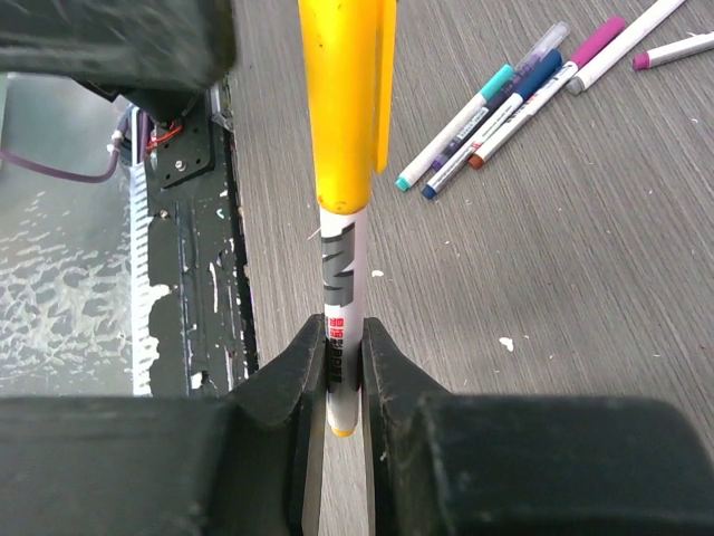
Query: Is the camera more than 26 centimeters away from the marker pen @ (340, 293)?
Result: no
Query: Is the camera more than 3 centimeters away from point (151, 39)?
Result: yes
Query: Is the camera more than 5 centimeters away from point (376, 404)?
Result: yes
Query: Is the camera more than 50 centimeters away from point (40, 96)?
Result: yes
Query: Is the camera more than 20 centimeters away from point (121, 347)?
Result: yes
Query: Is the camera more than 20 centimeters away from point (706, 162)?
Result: yes
